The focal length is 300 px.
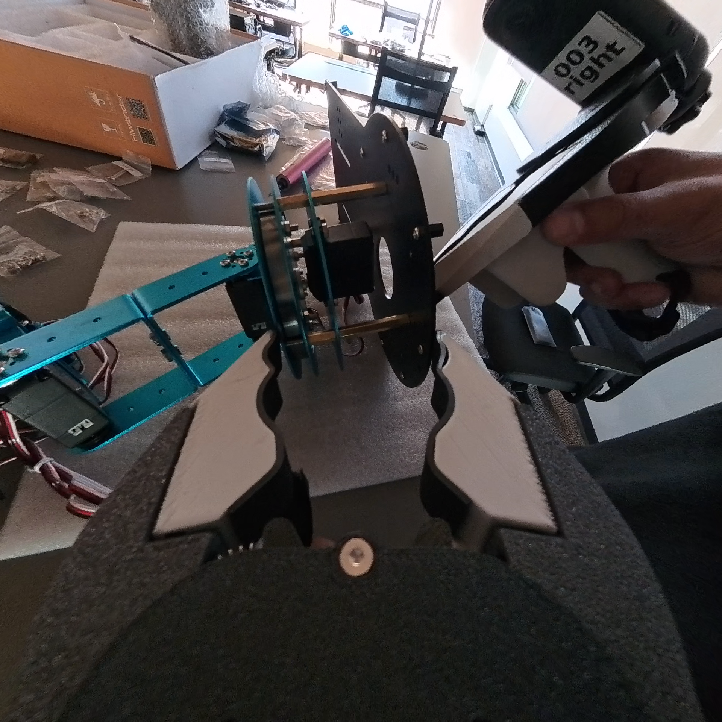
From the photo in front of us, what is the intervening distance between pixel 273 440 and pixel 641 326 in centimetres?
24.3

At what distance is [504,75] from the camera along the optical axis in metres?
4.218

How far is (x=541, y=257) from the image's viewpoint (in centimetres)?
15.8

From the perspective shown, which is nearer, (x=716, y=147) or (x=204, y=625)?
(x=204, y=625)

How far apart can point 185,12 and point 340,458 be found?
684 millimetres

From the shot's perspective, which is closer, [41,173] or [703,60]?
[703,60]

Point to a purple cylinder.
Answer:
[308,164]

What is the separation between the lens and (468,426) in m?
0.082

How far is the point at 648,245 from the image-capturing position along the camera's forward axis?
166 mm

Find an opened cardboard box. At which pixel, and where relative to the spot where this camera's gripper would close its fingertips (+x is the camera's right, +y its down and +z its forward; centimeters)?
(78, 86), offset (-29.0, -26.7, 15.8)

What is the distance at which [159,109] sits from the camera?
32.0 centimetres

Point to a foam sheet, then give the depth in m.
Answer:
(351, 437), 0.209 m

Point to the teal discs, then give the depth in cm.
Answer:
[291, 273], 13.8 cm

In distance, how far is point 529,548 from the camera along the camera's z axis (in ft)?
0.186

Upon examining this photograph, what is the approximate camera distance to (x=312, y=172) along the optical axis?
429mm

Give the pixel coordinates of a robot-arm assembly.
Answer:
(343, 266)

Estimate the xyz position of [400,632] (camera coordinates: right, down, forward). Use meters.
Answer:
(0.006, 0.039, 0.043)

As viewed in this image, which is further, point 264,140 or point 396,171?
point 264,140

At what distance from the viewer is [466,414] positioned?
8.7cm

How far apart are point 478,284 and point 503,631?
0.178m

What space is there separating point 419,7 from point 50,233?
5.560 m

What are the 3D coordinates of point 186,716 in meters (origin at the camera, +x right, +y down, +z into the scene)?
(-0.021, 0.043, 0.037)

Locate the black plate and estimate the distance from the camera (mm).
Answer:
(394, 219), 148 mm
